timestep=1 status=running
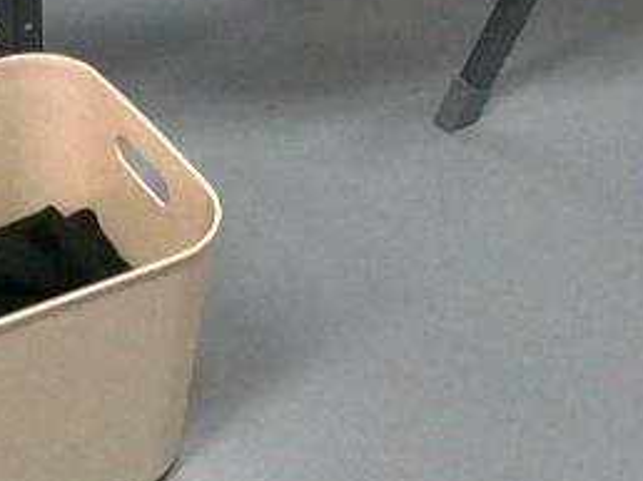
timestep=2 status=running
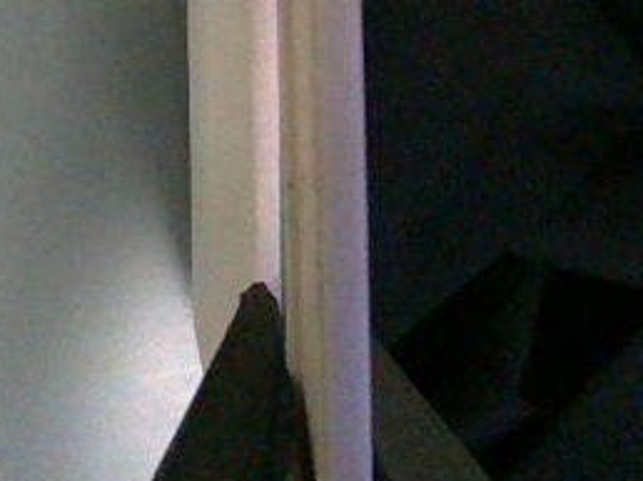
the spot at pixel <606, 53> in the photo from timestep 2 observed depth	0.242 meters.
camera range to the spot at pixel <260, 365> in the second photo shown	0.086 meters.
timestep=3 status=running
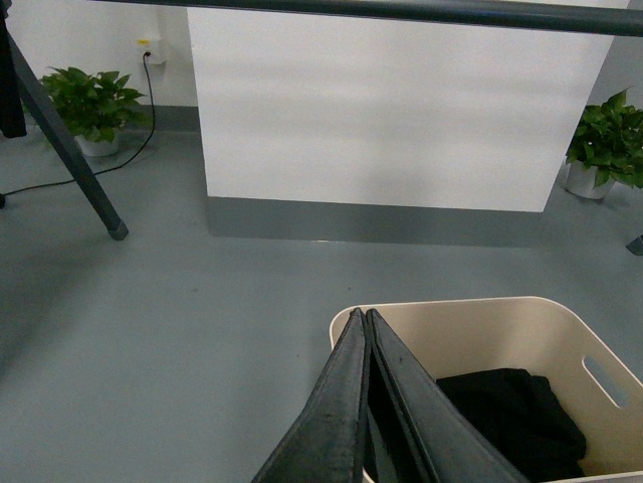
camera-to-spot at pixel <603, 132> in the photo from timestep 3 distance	1.347 meters.
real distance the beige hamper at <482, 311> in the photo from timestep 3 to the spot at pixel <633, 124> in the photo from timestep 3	1.236 meters.
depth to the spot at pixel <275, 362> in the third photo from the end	0.849 meters.
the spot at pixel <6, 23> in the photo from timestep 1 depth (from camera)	0.922 meters.
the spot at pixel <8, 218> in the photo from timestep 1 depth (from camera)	0.809 meters.
